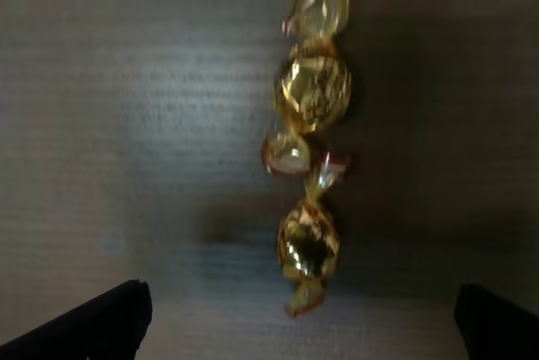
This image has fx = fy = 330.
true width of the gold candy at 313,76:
2 centimetres
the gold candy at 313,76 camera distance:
9 centimetres
